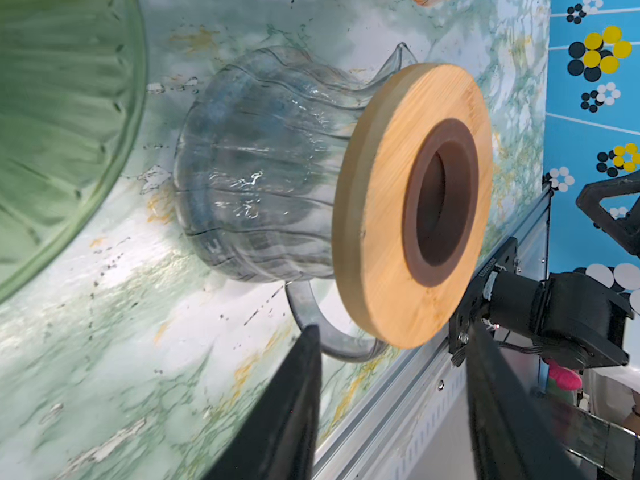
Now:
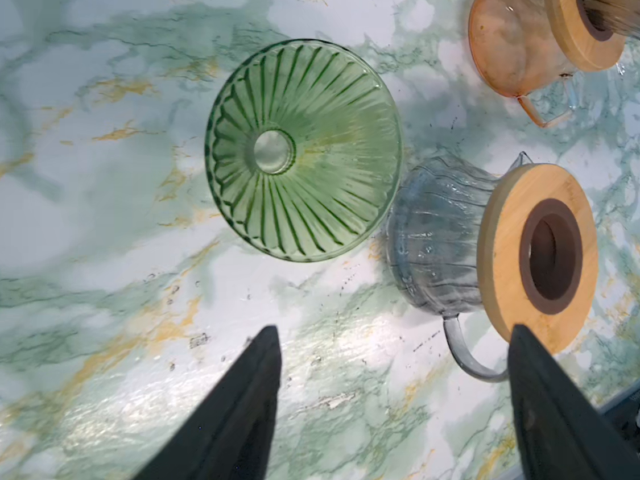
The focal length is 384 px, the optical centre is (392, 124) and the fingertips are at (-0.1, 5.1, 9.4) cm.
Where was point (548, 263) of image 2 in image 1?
[434, 206]
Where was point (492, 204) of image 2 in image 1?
[362, 136]
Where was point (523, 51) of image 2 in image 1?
out of view
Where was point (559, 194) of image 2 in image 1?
[458, 110]
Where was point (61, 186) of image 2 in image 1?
out of view
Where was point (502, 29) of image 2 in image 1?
out of view
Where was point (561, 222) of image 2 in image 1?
[458, 150]
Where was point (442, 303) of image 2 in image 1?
[276, 275]
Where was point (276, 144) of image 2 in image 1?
out of view
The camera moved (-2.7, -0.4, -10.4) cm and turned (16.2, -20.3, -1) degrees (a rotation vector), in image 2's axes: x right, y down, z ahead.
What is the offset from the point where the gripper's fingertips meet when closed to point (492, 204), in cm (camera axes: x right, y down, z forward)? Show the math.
Match in image 1: (362, 136)
Lens distortion: small, but non-square pixels can throw off triangulation
Depth by eye: about 20.7 cm
Right of the camera: about 5.4 cm
Down from the camera: about 4.0 cm
Offset = (right, down, depth) - fingertips = (5.4, 4.0, 20.7) - (-0.1, 5.1, 9.4) = (5.5, -1.1, 11.3) cm
Is that point where the fingertips would close? no
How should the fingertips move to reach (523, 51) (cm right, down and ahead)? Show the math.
Match in image 1: out of view, so can't triangulate
Depth by eye: about 31.0 cm
Right of the camera: about 10.6 cm
Down from the camera: about -5.5 cm
Offset = (right, down, depth) - fingertips = (10.6, -5.5, 31.0) - (-0.1, 5.1, 9.4) = (10.7, -10.6, 21.6) cm
Is that point where the fingertips would close? no
